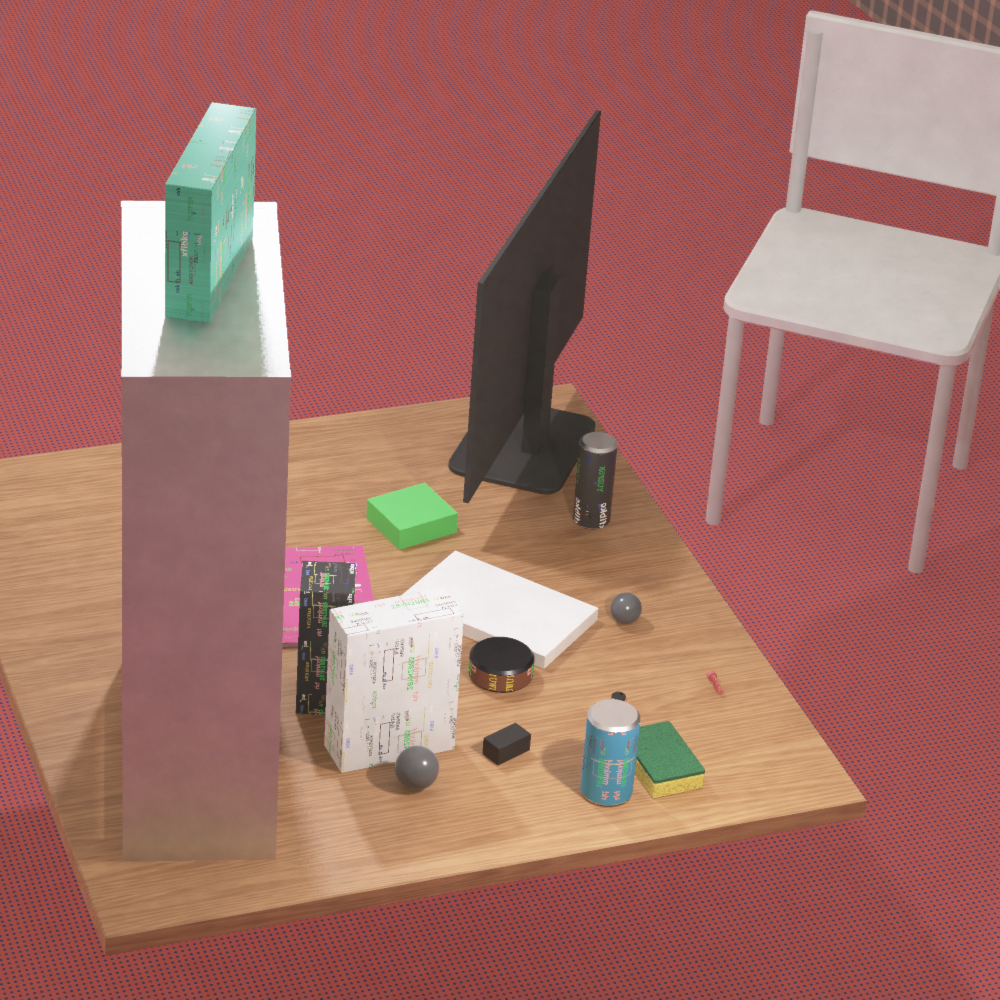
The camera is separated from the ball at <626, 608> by 14.1 feet.
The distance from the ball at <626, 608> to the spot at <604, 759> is 1.3 feet.
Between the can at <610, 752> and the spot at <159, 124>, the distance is 11.4 feet.
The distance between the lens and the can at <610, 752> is 13.0 feet.
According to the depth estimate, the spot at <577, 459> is 15.3 feet from the camera.
